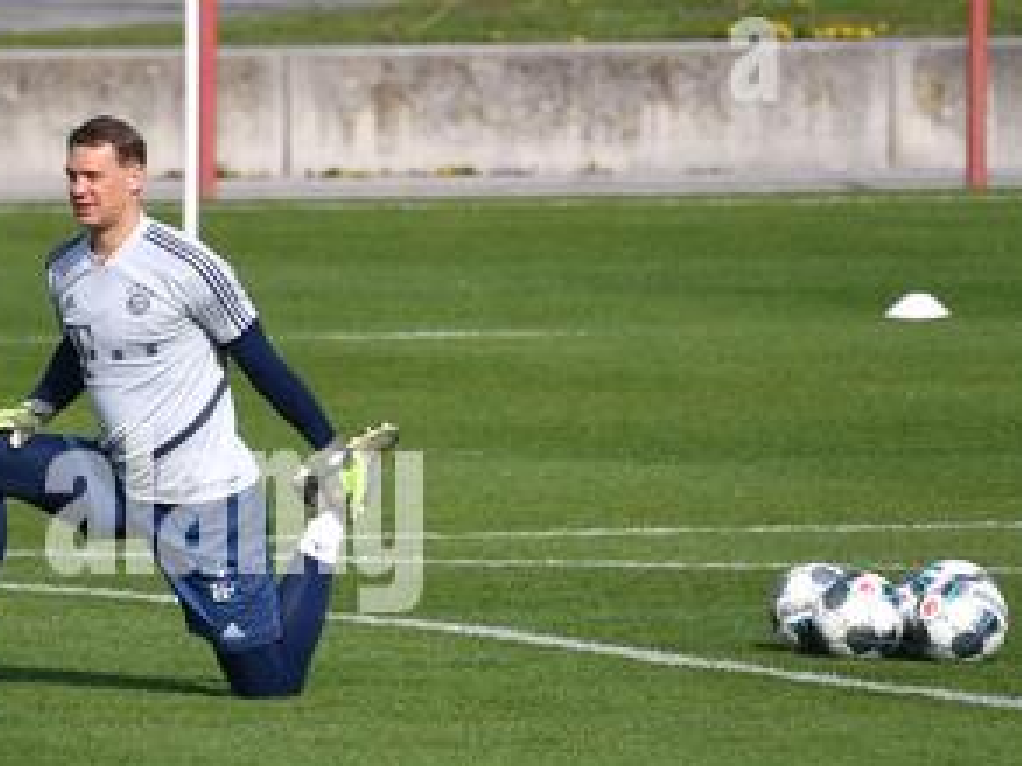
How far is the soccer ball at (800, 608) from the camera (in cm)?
1918.8
